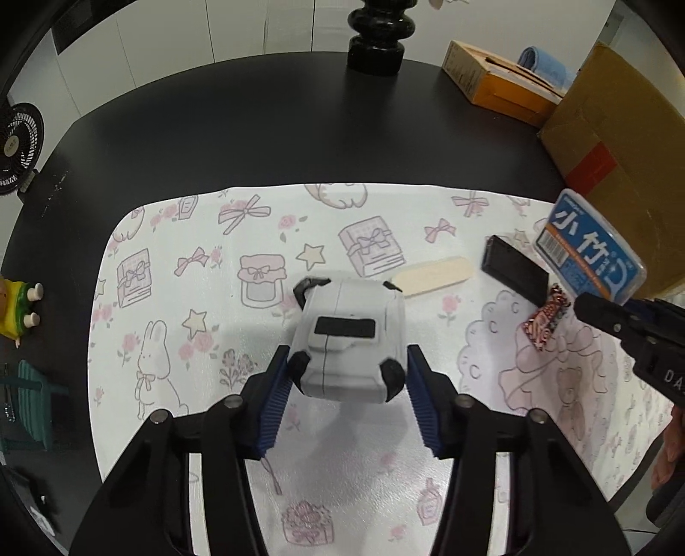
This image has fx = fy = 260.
[request] Point to the patterned mat, then give the depth in millimetres.
[reply] (213, 273), 157 mm
[request] Locate an orange carton with one point.
[reply] (496, 81)
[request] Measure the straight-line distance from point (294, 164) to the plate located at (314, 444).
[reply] Can't see any plate.
[request] Where in the image can you see the dark table?
[reply] (278, 128)
[request] Find a red wrapper and give the pixel.
[reply] (546, 321)
